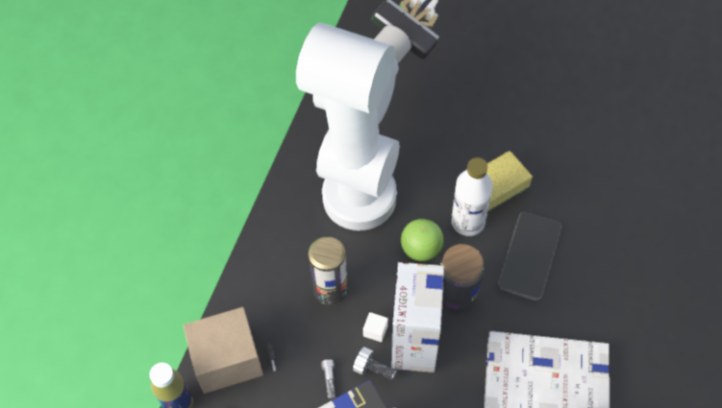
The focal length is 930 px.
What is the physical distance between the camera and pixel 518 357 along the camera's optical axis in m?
1.386

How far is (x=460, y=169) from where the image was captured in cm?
158.5

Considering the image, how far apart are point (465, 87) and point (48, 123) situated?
1.294m

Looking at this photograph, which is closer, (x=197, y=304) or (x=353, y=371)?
(x=353, y=371)

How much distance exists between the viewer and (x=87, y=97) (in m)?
2.518

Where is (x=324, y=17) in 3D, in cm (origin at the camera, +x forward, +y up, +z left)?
(264.8, 52.7, 10.3)

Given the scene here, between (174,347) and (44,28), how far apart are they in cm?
107.0

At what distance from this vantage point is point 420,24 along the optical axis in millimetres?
1508

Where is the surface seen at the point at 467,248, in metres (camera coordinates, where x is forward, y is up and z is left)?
(1.386, -0.066, -0.158)

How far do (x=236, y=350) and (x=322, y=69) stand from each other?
0.434 meters

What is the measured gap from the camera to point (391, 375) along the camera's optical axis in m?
1.374

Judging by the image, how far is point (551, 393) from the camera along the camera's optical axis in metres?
1.358

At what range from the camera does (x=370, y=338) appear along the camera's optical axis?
143.0cm

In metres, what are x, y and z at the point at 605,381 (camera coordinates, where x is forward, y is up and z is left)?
(1.365, -0.260, -0.358)

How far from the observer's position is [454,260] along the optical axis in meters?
1.376

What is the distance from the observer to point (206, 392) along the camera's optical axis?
138.8 cm

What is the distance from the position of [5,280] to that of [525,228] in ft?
4.407

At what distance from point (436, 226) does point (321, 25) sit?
414 mm

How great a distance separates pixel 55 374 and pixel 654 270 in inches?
53.26
